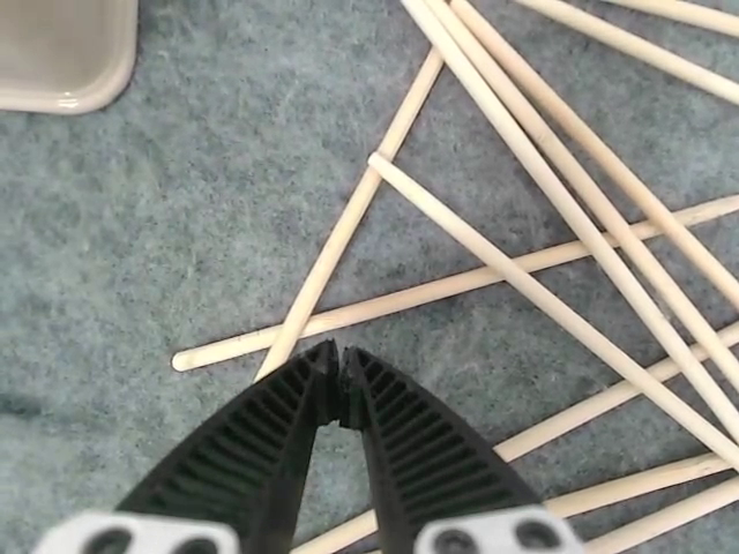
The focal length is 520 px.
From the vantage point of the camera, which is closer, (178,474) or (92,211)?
(178,474)

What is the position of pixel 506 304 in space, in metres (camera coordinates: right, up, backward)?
(0.045, -0.010, -0.164)

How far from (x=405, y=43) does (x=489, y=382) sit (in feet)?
0.367

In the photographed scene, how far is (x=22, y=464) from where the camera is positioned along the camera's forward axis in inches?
5.93

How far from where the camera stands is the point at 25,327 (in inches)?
6.11

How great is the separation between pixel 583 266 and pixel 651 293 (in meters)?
0.022

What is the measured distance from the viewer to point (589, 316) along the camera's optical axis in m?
0.165

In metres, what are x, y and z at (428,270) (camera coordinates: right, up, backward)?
(0.021, 0.000, -0.164)

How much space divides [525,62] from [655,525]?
0.487 feet

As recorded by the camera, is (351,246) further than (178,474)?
Yes

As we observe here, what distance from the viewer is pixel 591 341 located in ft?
0.520

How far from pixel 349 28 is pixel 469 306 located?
0.098 meters

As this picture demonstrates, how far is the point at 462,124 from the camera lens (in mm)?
171

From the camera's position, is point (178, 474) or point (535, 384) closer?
point (178, 474)

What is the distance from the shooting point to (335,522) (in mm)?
154

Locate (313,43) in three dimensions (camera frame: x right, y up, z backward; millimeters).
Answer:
(-16, 74, -170)

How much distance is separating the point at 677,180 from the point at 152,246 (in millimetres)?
169

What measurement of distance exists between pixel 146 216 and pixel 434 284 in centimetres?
9.1

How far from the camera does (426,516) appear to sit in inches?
3.15

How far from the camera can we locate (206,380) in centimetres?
15.7

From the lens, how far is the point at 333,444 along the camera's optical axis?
0.157 meters
